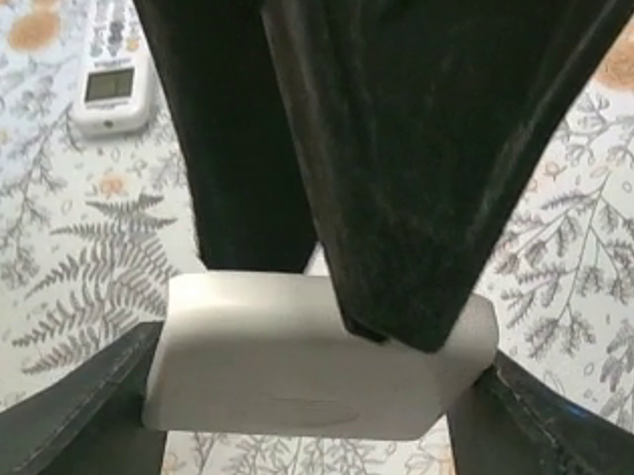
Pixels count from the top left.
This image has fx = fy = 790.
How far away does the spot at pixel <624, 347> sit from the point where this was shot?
388 mm

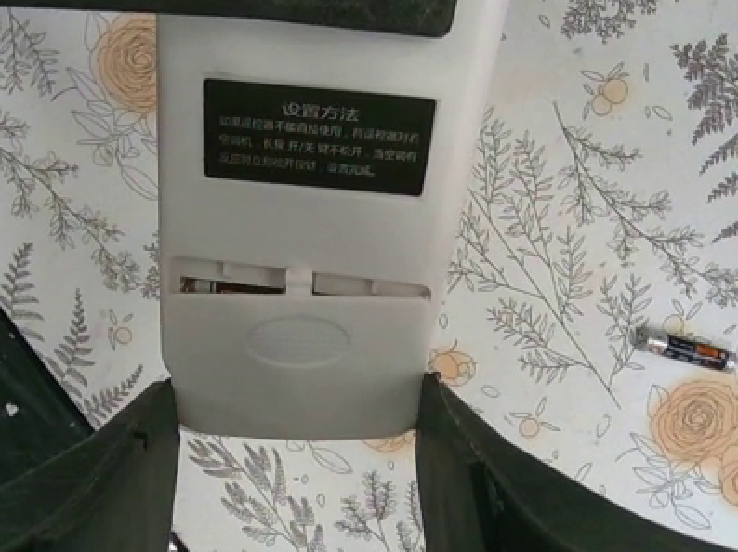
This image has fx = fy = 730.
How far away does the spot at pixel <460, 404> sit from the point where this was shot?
130 mm

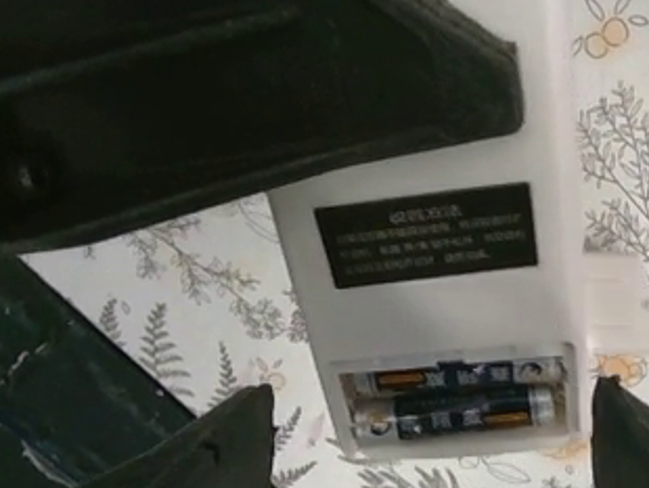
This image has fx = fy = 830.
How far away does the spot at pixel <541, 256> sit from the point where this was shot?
140 mm

